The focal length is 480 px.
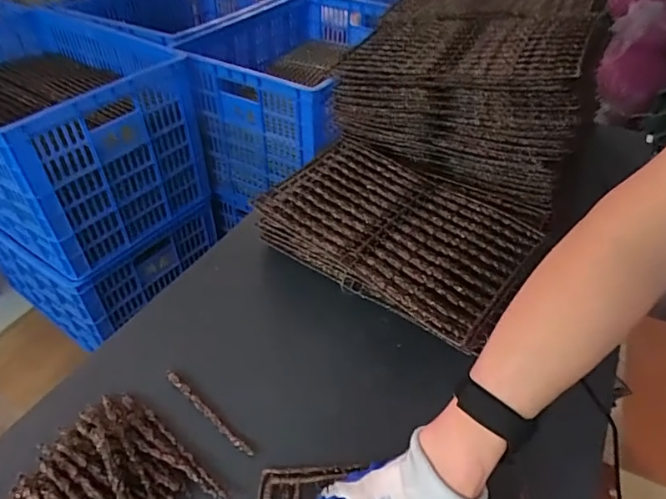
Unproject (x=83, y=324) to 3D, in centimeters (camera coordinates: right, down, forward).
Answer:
(-65.4, 19.6, 125.8)

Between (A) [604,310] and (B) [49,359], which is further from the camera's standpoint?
(B) [49,359]

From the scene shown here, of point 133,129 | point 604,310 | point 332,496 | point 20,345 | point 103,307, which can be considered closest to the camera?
point 604,310

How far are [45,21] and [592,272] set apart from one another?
55.66 inches

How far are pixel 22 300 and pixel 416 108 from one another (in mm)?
1516

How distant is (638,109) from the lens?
7.371 feet

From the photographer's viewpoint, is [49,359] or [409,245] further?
[49,359]

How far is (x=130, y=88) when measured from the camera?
101.2 centimetres

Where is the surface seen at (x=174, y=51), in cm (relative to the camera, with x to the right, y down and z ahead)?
(-36.7, -46.0, 111.1)

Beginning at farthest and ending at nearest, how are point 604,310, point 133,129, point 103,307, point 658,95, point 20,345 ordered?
point 658,95 > point 20,345 > point 103,307 > point 133,129 > point 604,310

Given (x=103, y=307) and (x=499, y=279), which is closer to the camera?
(x=499, y=279)

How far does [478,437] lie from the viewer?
0.38 m

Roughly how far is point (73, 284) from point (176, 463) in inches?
31.17

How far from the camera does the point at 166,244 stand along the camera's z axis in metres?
1.35

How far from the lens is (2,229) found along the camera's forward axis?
123.4 centimetres

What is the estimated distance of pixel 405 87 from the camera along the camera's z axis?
71.5 cm

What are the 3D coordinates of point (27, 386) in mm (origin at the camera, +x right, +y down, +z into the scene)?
(-882, 397, 1385)

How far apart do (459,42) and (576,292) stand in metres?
0.52

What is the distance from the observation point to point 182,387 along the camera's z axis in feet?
1.90

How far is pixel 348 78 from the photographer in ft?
2.46

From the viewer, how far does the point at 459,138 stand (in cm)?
72.3

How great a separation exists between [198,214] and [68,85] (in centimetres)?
44.3

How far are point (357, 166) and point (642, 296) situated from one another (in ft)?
1.53
